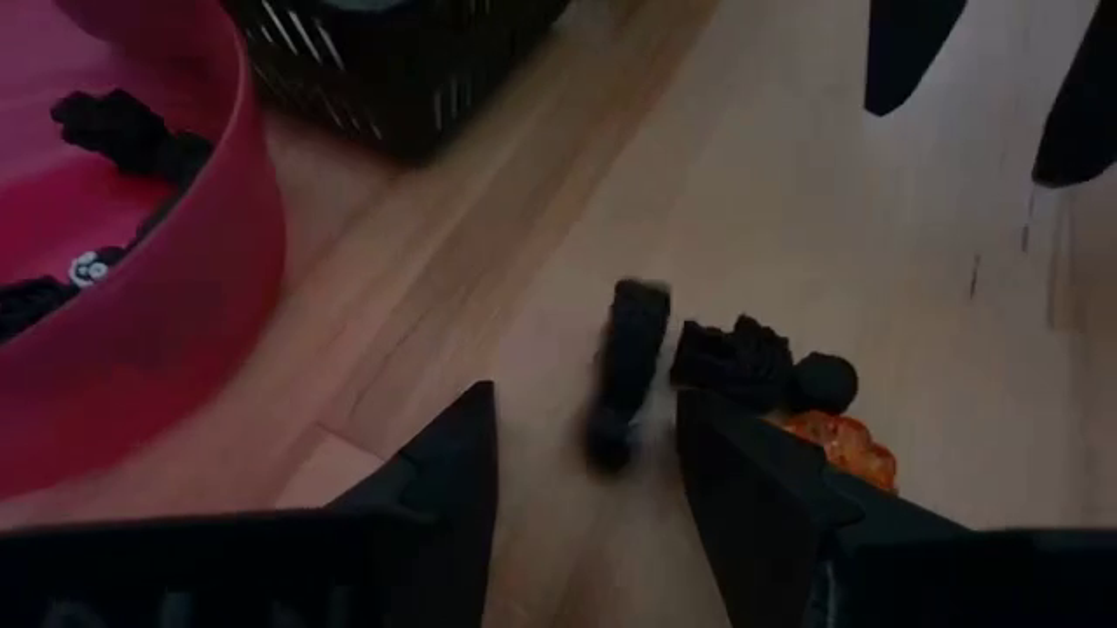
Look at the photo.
Tip to tip, the dark trinket measures about 3.9 cm.
In this image, the depth of the pink bowl is roughly 8.8 cm.
Width-wise, the dark trinket comes in at 1.0 cm.
From the camera's viewpoint, the closer of the table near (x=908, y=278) and the dark trinket is the dark trinket.
